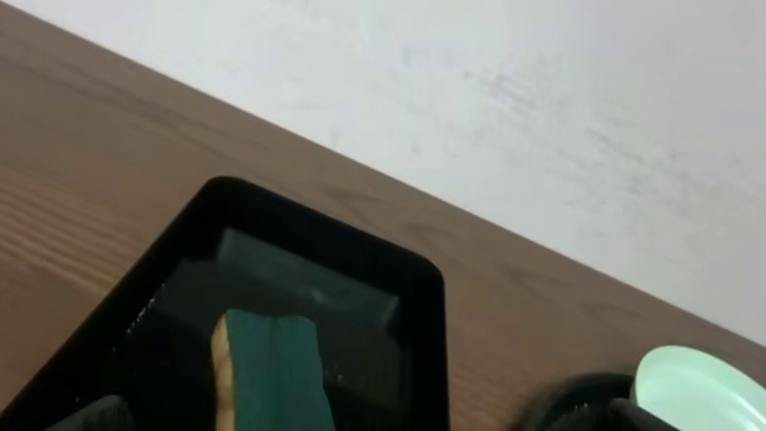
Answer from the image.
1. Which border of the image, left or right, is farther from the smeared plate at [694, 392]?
left
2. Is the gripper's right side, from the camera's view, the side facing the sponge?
no
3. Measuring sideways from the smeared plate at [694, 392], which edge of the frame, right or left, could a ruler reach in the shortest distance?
right
